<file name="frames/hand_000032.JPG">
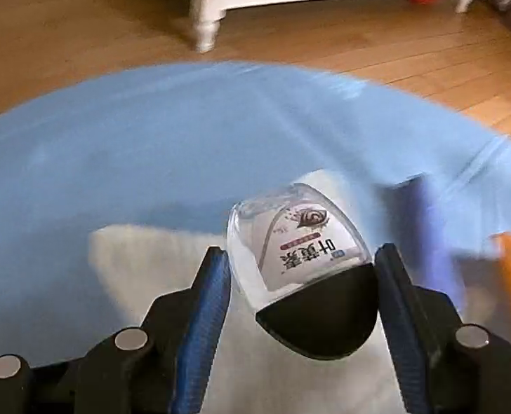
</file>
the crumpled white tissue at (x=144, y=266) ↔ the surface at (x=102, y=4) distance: 1.88 meters
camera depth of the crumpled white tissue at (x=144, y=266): 0.22 meters
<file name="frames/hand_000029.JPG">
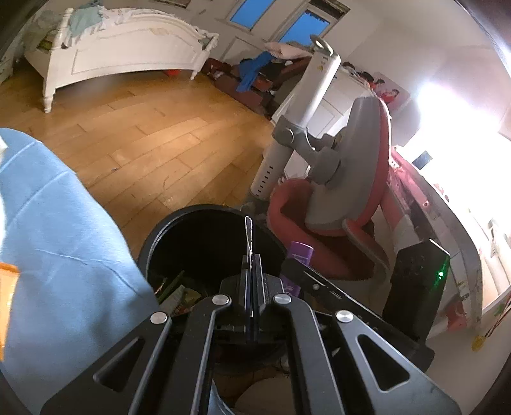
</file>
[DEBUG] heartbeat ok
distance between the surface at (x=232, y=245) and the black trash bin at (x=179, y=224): 0.15 meters
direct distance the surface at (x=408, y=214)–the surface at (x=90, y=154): 1.21 meters
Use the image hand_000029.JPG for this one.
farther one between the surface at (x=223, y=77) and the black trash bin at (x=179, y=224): The surface at (x=223, y=77)
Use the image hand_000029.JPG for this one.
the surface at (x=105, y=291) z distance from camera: 0.09 meters
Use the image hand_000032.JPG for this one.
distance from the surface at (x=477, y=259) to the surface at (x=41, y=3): 2.09 meters
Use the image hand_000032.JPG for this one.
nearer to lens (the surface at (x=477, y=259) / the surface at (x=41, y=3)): The surface at (x=477, y=259)
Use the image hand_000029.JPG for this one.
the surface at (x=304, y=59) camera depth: 1.83 meters
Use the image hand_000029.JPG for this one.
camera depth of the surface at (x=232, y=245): 0.42 meters
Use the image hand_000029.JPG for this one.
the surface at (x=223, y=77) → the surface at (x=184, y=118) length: 1.42 meters
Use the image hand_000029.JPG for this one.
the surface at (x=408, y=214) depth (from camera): 0.27 meters
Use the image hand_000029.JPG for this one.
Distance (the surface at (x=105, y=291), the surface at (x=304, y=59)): 2.74 meters
